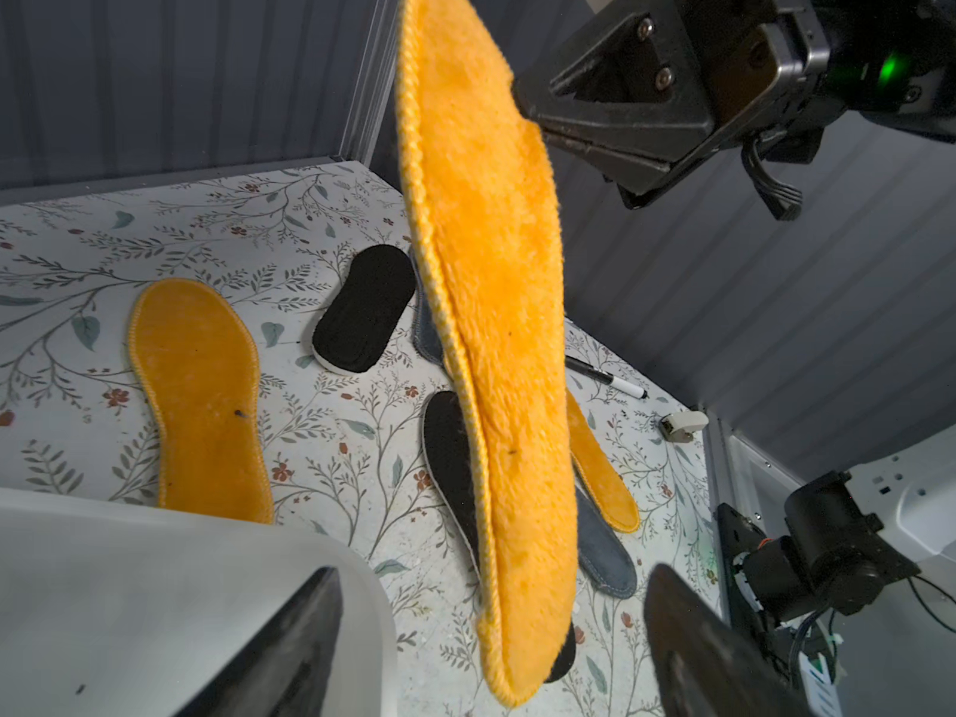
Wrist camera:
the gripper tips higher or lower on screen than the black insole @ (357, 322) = lower
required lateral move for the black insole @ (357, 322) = left
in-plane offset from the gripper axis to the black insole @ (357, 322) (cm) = left by 13.6; down by 6.8
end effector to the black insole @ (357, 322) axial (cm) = 32.2
